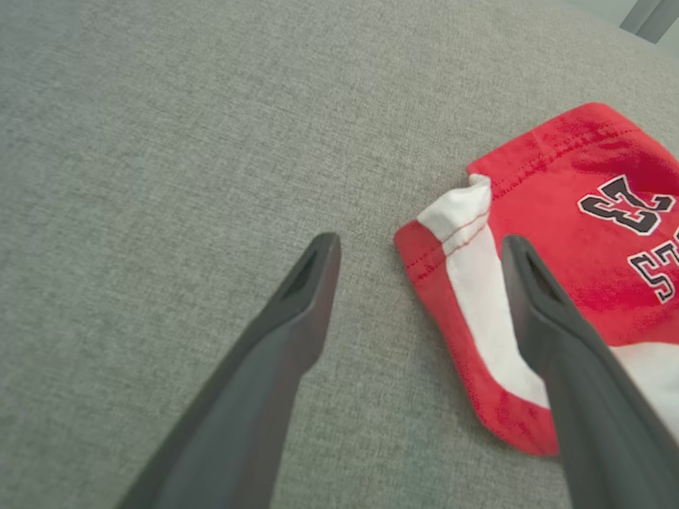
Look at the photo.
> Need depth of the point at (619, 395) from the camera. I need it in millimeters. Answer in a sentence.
The distance from the camera to the point at (619, 395) comes out to 61 mm.
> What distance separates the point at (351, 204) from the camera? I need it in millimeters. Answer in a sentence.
The camera is separated from the point at (351, 204) by 154 mm.
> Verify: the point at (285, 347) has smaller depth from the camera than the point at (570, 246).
Yes
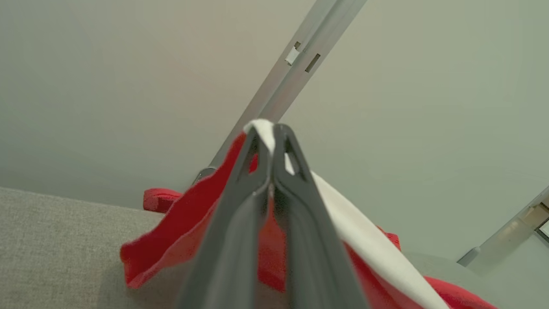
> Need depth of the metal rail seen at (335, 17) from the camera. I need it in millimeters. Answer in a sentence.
The distance from the camera to the metal rail seen at (335, 17) comes out to 456 mm.
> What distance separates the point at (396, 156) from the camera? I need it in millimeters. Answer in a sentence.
The camera is separated from the point at (396, 156) by 689 mm.
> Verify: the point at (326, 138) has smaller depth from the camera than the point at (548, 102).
Yes
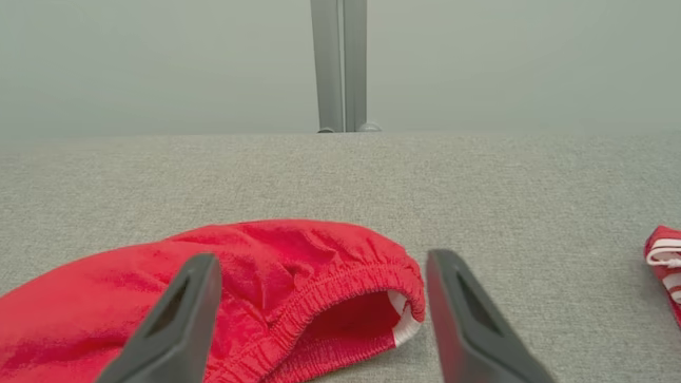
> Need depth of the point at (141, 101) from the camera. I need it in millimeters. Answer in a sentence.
The distance from the camera to the point at (141, 101) comes out to 807 mm.
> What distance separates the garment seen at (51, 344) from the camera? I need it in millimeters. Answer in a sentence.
The camera is separated from the garment seen at (51, 344) by 211 mm.
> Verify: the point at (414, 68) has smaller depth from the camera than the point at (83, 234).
No
